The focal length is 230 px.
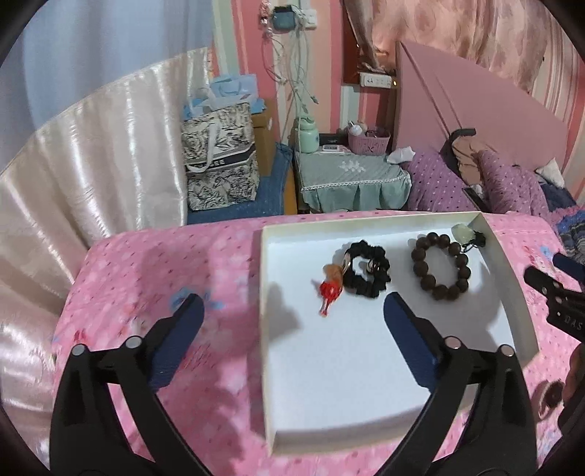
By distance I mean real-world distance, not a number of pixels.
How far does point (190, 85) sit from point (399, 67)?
2.932 ft

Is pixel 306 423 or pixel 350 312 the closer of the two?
pixel 306 423

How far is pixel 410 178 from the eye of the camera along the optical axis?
827mm

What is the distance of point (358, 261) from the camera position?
0.848 ft

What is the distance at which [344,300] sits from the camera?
23.2 centimetres

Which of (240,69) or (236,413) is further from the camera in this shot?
(240,69)

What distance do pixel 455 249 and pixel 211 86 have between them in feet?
3.247

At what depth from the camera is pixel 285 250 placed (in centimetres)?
27.5

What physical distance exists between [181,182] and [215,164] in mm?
173

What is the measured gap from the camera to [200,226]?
1.026 ft

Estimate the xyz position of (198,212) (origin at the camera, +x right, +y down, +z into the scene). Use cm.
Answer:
(-32.4, -7.4, 73.8)

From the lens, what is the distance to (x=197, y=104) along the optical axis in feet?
2.350

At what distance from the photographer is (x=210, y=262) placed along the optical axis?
0.258 m

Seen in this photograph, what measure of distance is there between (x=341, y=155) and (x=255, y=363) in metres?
0.953

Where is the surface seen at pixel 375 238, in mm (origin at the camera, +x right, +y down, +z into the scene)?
(107, 6, 279)

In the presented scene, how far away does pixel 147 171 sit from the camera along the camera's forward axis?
436mm

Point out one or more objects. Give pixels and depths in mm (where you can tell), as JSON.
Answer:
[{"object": "shallow white box", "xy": [269, 366]}, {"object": "worktop", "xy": [165, 264], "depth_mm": 266}, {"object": "pale green pendant", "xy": [461, 231], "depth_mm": 267}, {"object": "black scrunchie-like band", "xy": [366, 270]}]

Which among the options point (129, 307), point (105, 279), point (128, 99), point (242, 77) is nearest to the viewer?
point (129, 307)
